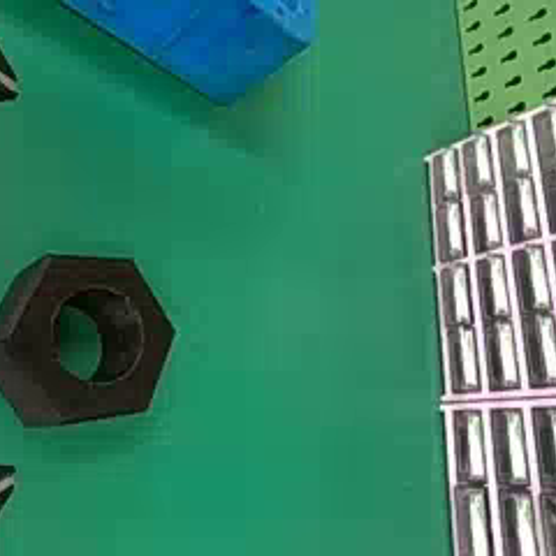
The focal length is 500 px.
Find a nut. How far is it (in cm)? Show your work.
Location: (93, 283)
Endpoints: (74, 258), (74, 422)
Apparent span = 422 - 258 = 164 px
Actual span ~ 8.3 cm
Distance from the camera = focal length * actual span / apparent span = 500 * 8.3 / 164 = 25.3 cm
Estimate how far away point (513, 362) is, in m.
0.525
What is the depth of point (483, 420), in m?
0.531
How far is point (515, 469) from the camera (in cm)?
49.4
